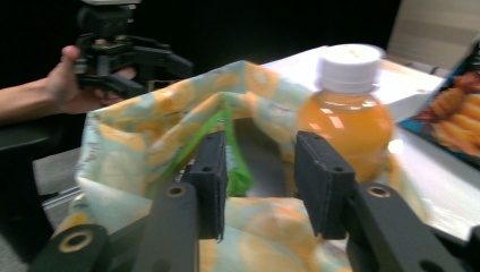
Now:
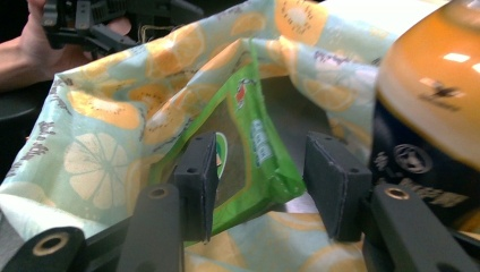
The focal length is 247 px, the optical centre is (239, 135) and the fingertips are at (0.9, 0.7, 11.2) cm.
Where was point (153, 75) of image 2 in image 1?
[155, 114]
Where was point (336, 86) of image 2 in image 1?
[283, 127]
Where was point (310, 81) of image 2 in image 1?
[266, 122]
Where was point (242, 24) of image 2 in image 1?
[222, 80]
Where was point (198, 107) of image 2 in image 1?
[187, 138]
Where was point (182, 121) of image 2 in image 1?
[175, 149]
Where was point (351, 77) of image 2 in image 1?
[291, 122]
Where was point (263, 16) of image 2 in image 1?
[237, 75]
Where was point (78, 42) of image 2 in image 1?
[97, 85]
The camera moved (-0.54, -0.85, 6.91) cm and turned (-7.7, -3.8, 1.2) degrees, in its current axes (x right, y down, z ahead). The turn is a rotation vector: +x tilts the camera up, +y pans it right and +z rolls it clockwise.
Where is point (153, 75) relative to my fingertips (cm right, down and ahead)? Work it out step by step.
Match in image 1: (155, 114)
Lens distortion: small
With the camera's turn undone = (155, 114) rotated by (7.7, 3.8, -1.2) degrees = (171, 82)
Shift in x = 171 - 153 = 18 px
Pixels from centre = 171 - 239 = -68 px
Depth = (focal length * move right - pixels from centre * move ahead) / shift = (247 * (-0.54) - (-68) * 6.91) / 18 = (-133.38 - (-469.88)) / 18 = 336.5 / 18 = 18.7 cm
Right of the camera = (x - centre x) * depth / focal length = (153 - 239) * 18.7 / 247 = -6.5 cm
Down from the camera = (y - centre y) * depth / focal length = (75 - 135) * 18.7 / 247 = -4.5 cm
From the fingertips = (right, down, depth) - fingertips = (-6.5, -4.5, 18.7) - (0.9, 0.7, 11.2) = (-7.4, -5.2, 7.5) cm
Between the fingers? no
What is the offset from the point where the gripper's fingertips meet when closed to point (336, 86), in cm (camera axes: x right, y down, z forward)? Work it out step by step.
Match in image 1: (283, 127)
Lens distortion: small
With the camera's turn undone = (283, 127) rotated by (7.7, 3.8, -1.2) degrees = (300, 92)
Shift in x = 300 - 336 = -36 px
Pixels from centre = 300 - 239 = 61 px
Depth = (focal length * move right - pixels from centre * move ahead) / shift = (247 * (-0.54) - 61 * 6.91) / (-36) = (-133.38 - 421.51) / (-36) = -554.89 / (-36) = 15.4 cm
Right of the camera = (x - centre x) * depth / focal length = (336 - 239) * 15.4 / 247 = 6.0 cm
Down from the camera = (y - centre y) * depth / focal length = (86 - 135) * 15.4 / 247 = -3.1 cm
From the fingertips = (right, down, depth) - fingertips = (6.0, -3.1, 15.4) - (0.9, 0.7, 11.2) = (5.1, -3.8, 4.2) cm
Between the fingers? no
